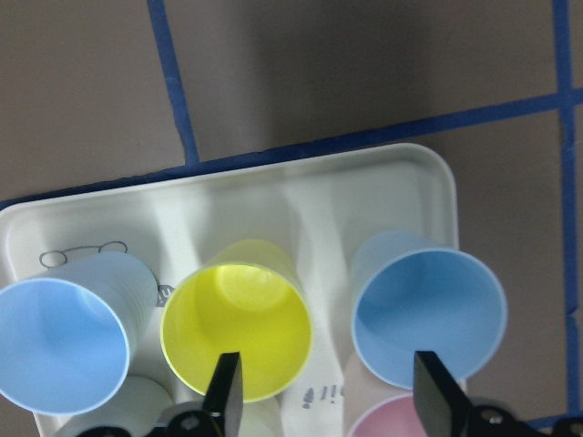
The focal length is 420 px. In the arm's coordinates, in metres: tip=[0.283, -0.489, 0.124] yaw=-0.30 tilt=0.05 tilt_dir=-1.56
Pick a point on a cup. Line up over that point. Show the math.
Cup: pixel (74, 320)
Spot straight below the gripper: (310, 275)
Error right in the picture ≈ -0.149 m
Error up in the picture ≈ -0.019 m
Picture right, in the arm's axes = (cos(yaw), sin(yaw)) = (cos(-0.30), sin(-0.30)) = (0.955, -0.296)
Picture up, in the arm's axes = (-sin(yaw), cos(yaw)) = (0.296, 0.955)
Move = error right · picture right + error up · picture up = -0.149 · (0.955, -0.296) + (-0.019) · (0.296, 0.955) = (-0.148, 0.026) m
Goal = tip + move = (0.283, -0.489) + (-0.148, 0.026) = (0.135, -0.463) m
Distance to move = √((-0.148)² + 0.026²) = 0.150 m
Lined up to begin with (within 0.02 m)? 0.150 ≥ 0.02, so no
